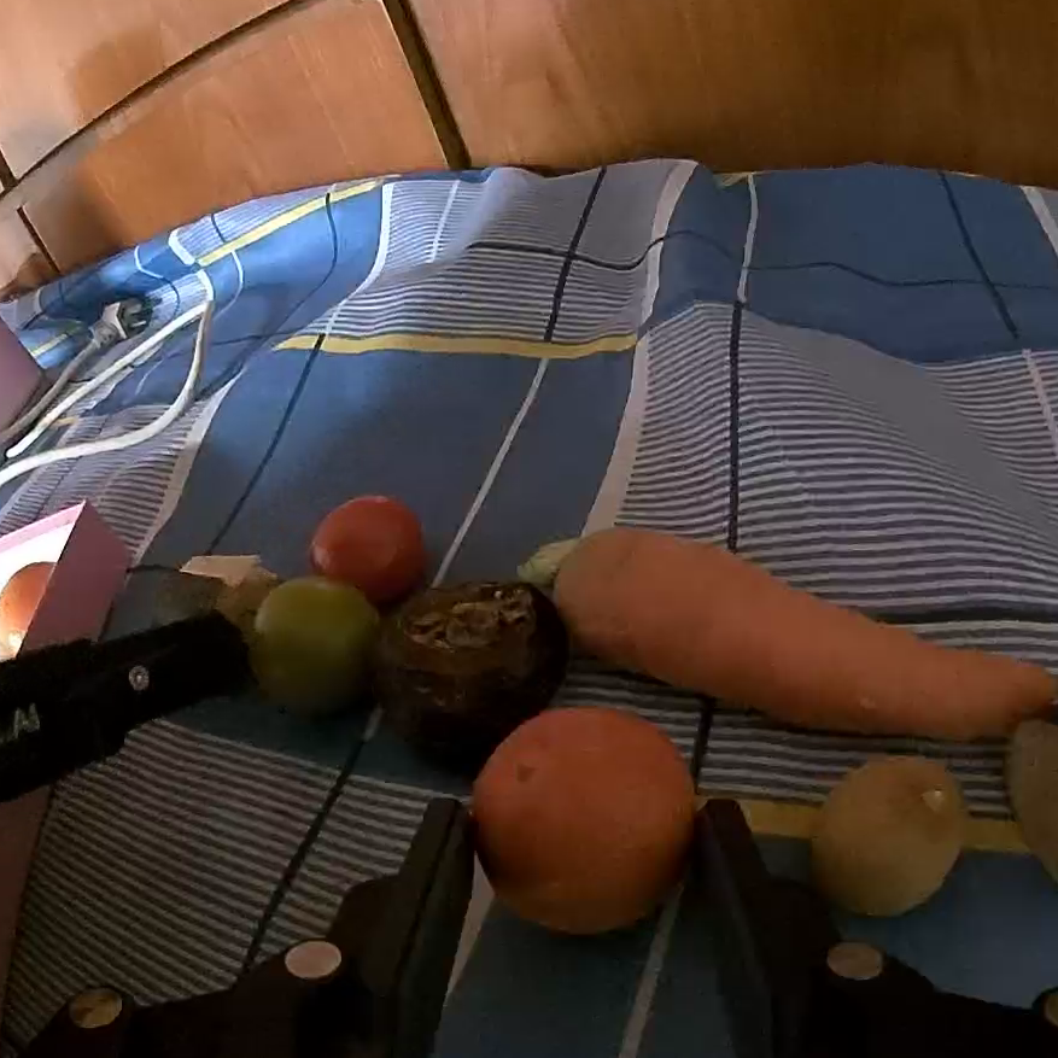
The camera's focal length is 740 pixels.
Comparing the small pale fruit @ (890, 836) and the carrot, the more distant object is the carrot.
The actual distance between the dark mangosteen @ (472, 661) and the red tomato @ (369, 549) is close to 0.05 metres.
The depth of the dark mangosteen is 0.15 metres.
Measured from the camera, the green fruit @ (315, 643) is 0.16 metres away.
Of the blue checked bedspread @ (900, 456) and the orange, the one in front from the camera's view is the orange.
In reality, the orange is 0.04 metres wide.
